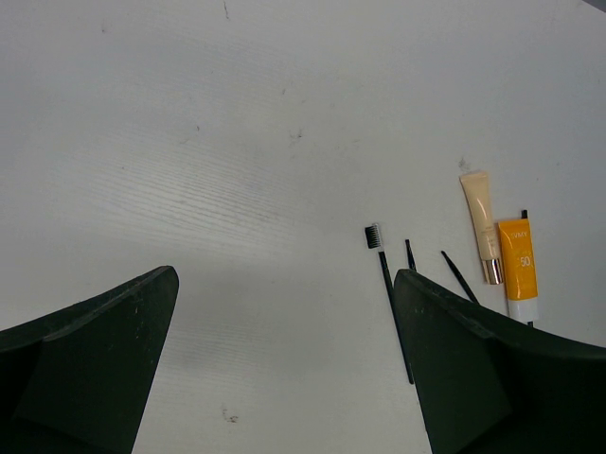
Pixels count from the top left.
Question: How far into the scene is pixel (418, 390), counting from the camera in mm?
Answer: 122

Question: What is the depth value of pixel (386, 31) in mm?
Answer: 385

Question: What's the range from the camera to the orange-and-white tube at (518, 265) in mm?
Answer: 409

